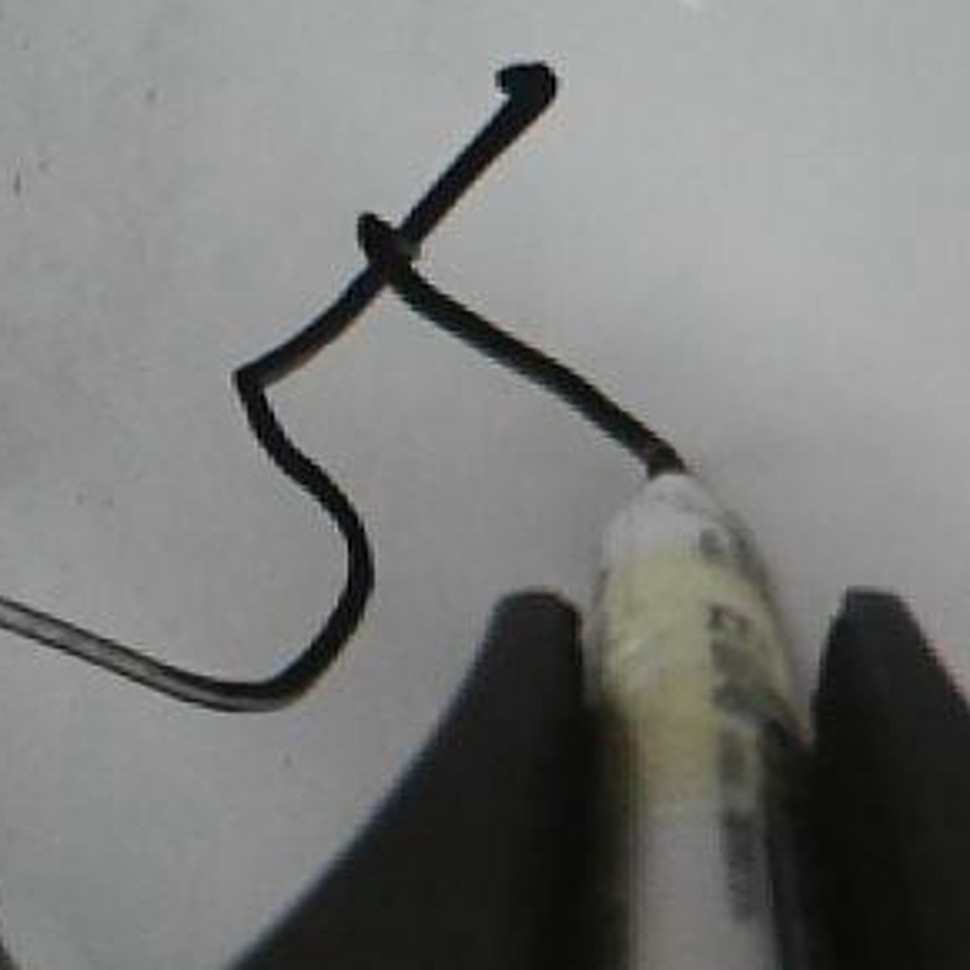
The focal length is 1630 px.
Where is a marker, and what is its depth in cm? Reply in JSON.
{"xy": [690, 667], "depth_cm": 11.1}
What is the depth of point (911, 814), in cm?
8.5
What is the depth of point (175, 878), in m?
0.212
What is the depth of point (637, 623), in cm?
11.6
